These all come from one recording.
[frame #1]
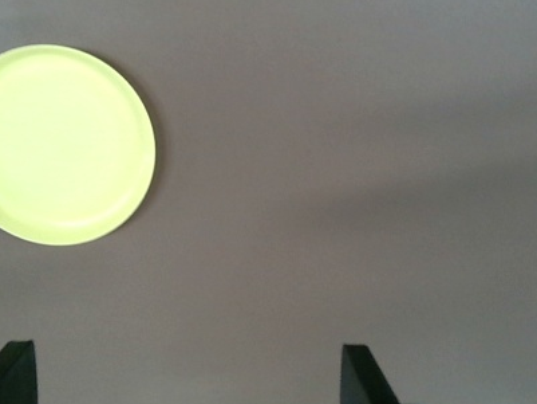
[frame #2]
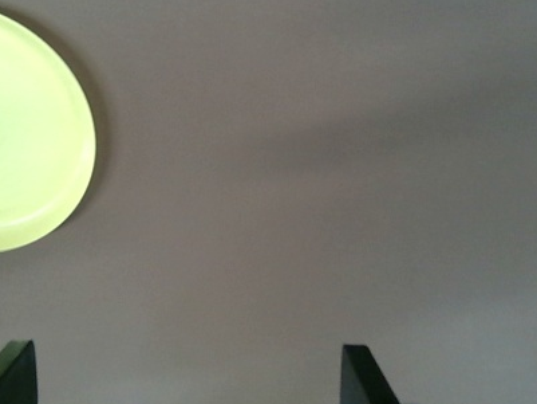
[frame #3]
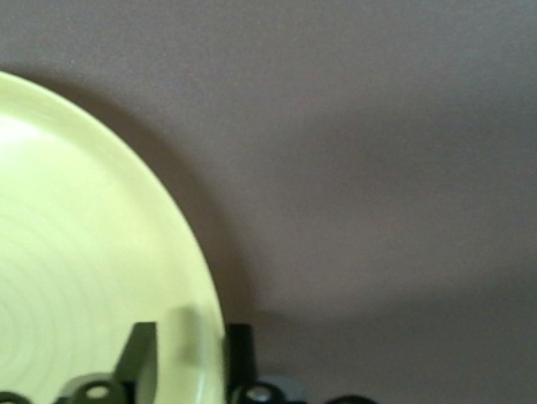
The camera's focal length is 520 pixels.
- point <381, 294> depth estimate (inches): 6.7
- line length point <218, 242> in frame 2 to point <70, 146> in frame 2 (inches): 5.5
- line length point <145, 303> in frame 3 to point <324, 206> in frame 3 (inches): 2.6
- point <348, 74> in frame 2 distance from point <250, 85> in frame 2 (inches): 2.9
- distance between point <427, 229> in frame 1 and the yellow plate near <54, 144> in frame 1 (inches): 14.7
